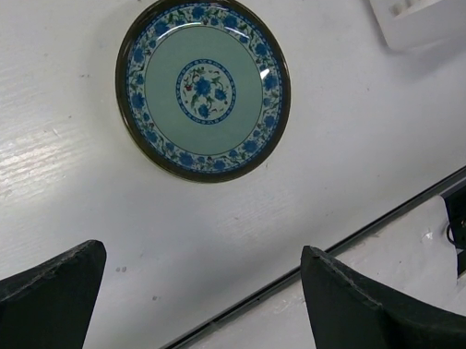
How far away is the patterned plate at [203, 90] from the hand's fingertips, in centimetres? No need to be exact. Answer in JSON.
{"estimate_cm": 19}
